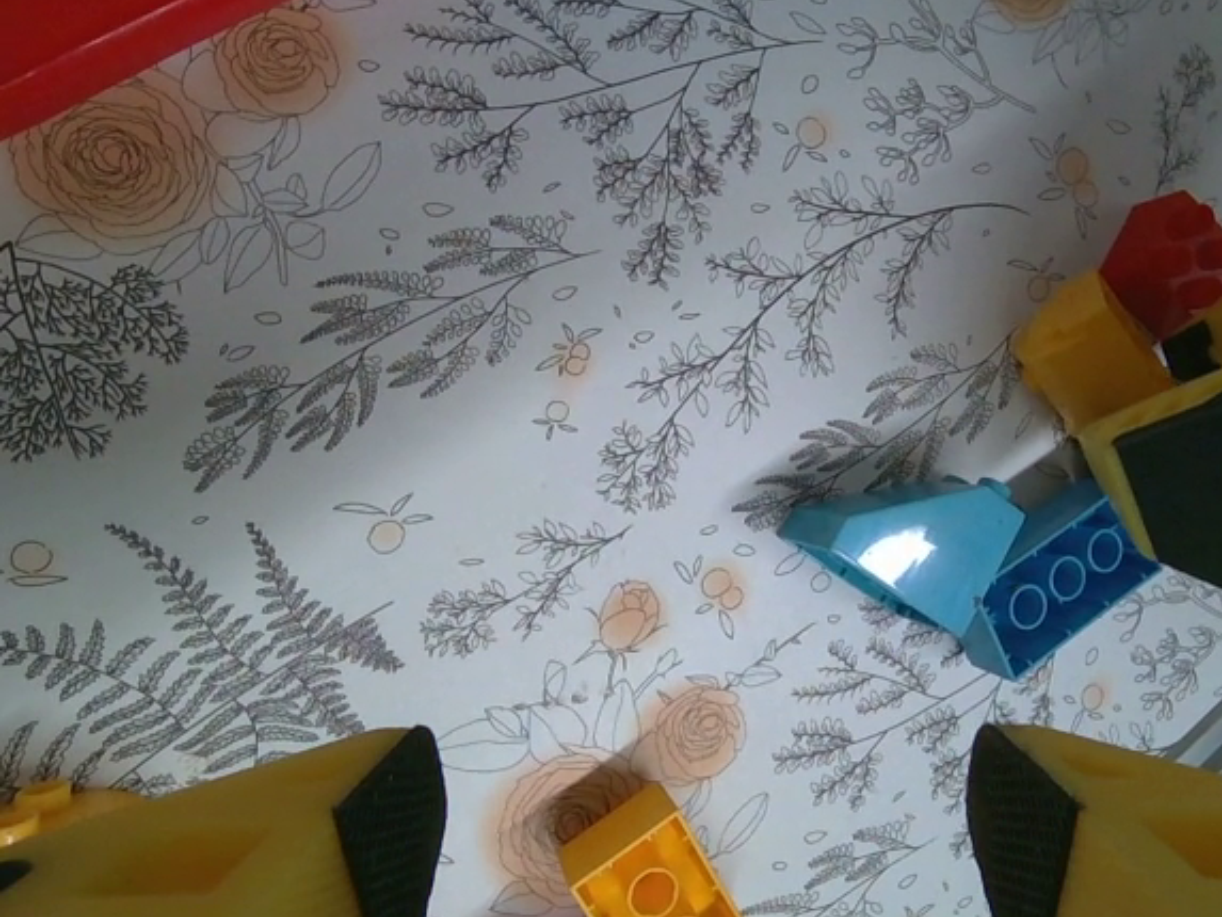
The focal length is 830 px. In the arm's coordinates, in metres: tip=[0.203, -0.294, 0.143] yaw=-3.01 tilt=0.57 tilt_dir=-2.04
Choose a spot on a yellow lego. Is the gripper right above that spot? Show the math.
Yellow lego: at (636, 871)
Where the gripper would land: (533, 604)
Error right in the image: about 0.022 m
Error up in the image: about -0.065 m
Image right, in the arm's axes = (cos(yaw), sin(yaw)) = (cos(-3.01), sin(-3.01)) = (-0.991, -0.131)
Image up, in the arm's axes = (-sin(yaw), cos(yaw)) = (0.131, -0.991)
Move = error right * image right + error up * image up = 0.022 * (-0.991, -0.131) + (-0.065) * (0.131, -0.991) = (-0.030, 0.062) m
Goal = tip + move = (0.203, -0.294) + (-0.030, 0.062) = (0.173, -0.232) m
Distance to move = sqrt((-0.030)^2 + 0.062^2) = 0.069 m
Lined up (within 0.02 m)? 0.069 >= 0.02, so no
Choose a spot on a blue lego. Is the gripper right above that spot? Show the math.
Blue lego: at (1073, 561)
Where the gripper would land: (533, 604)
Error right in the image: about 0.154 m
Error up in the image: about 0.005 m
Image right, in the arm's axes = (cos(yaw), sin(yaw)) = (cos(-3.01), sin(-3.01)) = (-0.991, -0.131)
Image up, in the arm's axes = (-sin(yaw), cos(yaw)) = (0.131, -0.991)
Move = error right * image right + error up * image up = 0.154 * (-0.991, -0.131) + 0.005 * (0.131, -0.991) = (-0.152, -0.025) m
Goal = tip + move = (0.203, -0.294) + (-0.152, -0.025) = (0.051, -0.319) m
Distance to move = sqrt((-0.152)^2 + (-0.025)^2) = 0.154 m
Lined up (within 0.02 m)? 0.154 >= 0.02, so no
